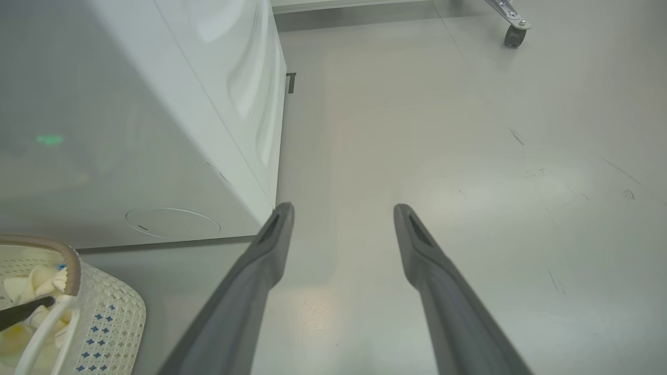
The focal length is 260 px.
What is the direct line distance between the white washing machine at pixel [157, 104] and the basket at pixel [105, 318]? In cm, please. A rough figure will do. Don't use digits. twenty-seven centimetres
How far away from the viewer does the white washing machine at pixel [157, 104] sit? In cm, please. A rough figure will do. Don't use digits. eighteen centimetres
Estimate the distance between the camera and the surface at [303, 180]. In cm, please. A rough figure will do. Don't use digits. forty-eight centimetres
